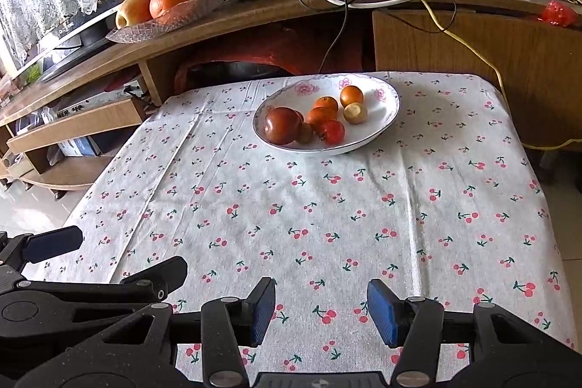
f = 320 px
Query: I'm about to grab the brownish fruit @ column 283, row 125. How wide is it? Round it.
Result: 4 cm.
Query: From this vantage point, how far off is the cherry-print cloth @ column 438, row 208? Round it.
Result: 29 cm.
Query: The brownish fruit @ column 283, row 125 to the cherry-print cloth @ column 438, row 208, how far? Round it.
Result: 18 cm.
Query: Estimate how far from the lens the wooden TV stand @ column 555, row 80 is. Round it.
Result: 40 cm.
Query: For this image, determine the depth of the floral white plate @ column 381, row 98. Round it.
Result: 40 cm.
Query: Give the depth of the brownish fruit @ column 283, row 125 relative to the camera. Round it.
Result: 33 cm.
